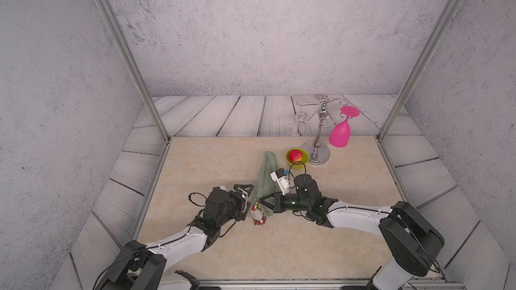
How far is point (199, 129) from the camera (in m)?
1.236
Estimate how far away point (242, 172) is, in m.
1.094
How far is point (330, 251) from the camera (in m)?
0.855
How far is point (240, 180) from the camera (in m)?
1.057
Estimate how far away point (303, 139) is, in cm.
123.5
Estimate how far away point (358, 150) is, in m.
1.181
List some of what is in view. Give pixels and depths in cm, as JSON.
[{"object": "red apple", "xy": [296, 157], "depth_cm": 106.7}, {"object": "pink wine glass", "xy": [339, 136], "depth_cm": 99.2}, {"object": "green bowl", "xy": [297, 158], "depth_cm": 106.6}, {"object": "silver glass rack stand", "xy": [317, 152], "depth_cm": 114.8}]
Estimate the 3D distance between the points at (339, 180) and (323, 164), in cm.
11.2
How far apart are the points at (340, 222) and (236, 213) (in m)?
0.333
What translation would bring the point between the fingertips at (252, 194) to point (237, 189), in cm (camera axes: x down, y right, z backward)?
-3.4, -4.9, 8.0
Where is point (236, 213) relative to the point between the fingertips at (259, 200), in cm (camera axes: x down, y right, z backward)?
2.9, -7.5, 6.2
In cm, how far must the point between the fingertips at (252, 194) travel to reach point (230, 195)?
10.8
